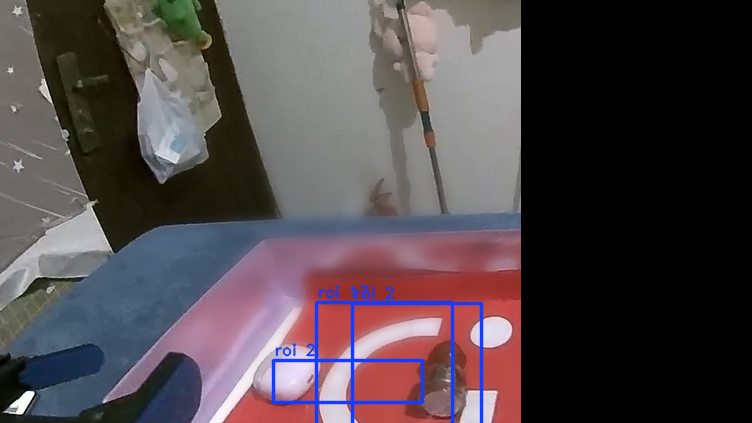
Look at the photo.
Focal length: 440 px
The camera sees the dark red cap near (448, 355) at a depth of 10.0 inches.
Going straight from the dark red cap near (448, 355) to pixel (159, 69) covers 46.6 inches.
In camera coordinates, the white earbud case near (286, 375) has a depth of 12.1 inches.
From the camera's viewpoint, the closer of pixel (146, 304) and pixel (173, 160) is pixel (146, 304).
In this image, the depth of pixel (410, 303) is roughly 13.8 inches.
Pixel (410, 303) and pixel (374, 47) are 46.8 inches apart.
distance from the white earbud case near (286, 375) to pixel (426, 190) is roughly 52.1 inches
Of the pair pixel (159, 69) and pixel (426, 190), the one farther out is pixel (426, 190).
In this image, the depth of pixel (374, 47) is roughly 52.6 inches.
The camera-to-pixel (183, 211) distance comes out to 52.3 inches.
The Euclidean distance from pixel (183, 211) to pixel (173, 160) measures 8.1 inches.
